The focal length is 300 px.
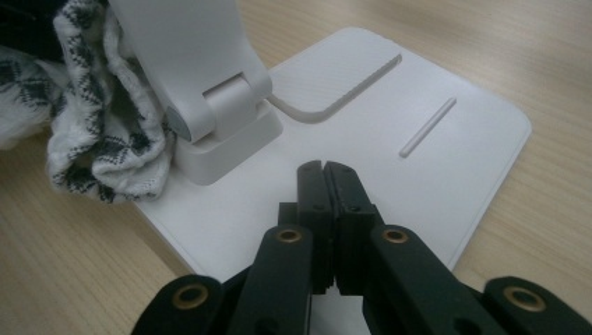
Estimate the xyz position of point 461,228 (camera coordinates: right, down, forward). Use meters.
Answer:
(0.063, 0.023, 0.114)

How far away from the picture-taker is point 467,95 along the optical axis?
0.160 meters

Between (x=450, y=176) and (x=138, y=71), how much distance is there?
0.124m

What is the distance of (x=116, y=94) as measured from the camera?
0.330ft

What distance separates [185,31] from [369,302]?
0.093 meters

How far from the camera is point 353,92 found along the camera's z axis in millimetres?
152

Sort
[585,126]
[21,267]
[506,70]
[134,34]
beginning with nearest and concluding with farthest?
[134,34]
[21,267]
[585,126]
[506,70]

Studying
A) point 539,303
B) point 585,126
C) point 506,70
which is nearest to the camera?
point 539,303

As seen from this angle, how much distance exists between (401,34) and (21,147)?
252 millimetres

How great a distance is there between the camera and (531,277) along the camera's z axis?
0.386ft

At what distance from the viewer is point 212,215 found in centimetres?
11.0

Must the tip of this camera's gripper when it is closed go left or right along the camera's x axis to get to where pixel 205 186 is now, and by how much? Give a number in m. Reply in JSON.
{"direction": "left", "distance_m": 0.043}

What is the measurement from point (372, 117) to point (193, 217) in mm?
92

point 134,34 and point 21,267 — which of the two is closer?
point 134,34

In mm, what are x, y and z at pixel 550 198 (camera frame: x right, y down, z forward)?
(121, 14, 142)

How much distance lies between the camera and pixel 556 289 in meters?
0.115

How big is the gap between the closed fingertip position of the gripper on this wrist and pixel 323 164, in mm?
16

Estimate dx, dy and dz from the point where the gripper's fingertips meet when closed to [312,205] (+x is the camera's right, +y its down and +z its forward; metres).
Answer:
(-0.005, 0.001, -0.035)

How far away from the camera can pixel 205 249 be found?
10.3 cm

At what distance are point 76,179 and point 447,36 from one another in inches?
10.19

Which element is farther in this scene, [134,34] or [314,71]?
[314,71]

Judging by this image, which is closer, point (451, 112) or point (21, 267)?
point (21, 267)

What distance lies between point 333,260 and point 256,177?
54 mm

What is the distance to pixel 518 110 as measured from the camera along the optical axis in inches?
6.17

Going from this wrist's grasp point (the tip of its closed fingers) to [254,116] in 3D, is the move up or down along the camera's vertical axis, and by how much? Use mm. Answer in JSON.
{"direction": "up", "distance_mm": 29}

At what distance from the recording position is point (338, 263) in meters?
0.076

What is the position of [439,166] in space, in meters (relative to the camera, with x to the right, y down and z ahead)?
(0.062, -0.001, 0.130)
